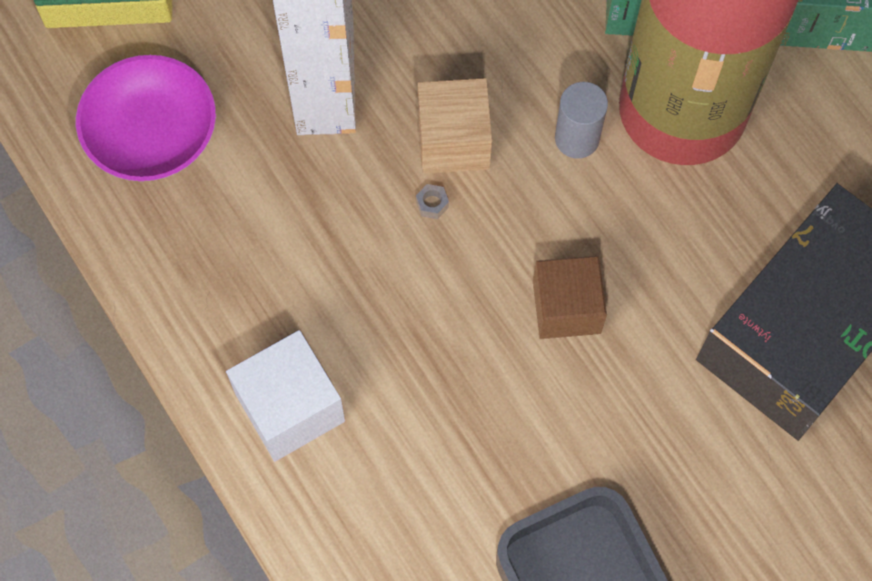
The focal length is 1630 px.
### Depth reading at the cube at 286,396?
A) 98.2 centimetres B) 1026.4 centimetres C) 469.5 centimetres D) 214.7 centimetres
A

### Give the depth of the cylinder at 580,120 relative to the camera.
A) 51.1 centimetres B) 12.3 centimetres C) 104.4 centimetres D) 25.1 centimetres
C

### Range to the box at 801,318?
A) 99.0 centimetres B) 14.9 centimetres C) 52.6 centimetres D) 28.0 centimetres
A

